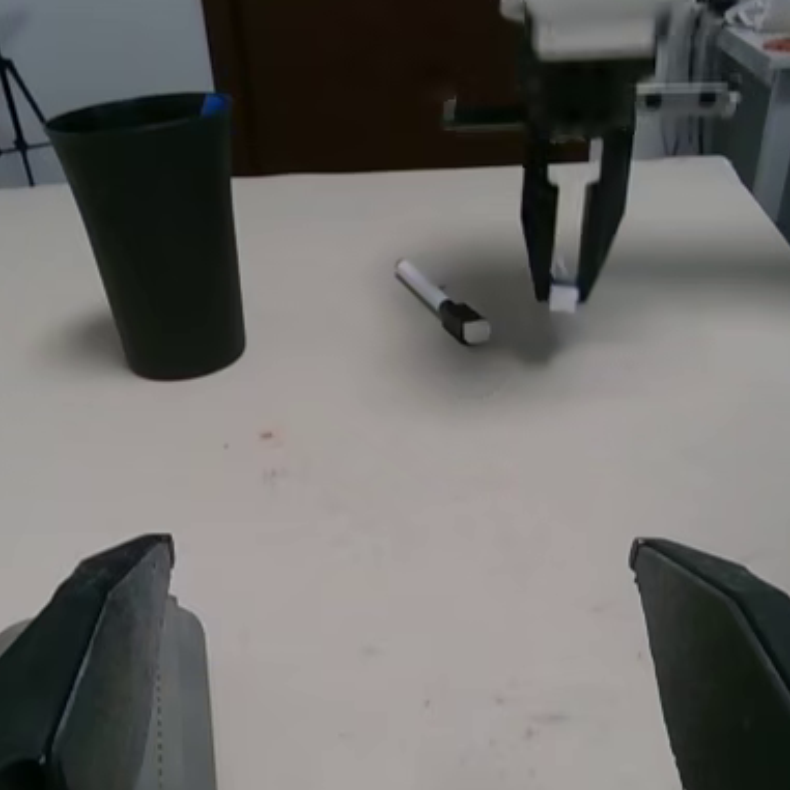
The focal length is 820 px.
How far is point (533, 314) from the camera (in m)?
0.410
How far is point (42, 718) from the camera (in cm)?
7.7
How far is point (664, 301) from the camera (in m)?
0.405
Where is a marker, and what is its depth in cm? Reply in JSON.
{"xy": [459, 320], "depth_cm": 38.7}
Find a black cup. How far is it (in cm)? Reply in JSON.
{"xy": [146, 160], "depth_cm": 32.0}
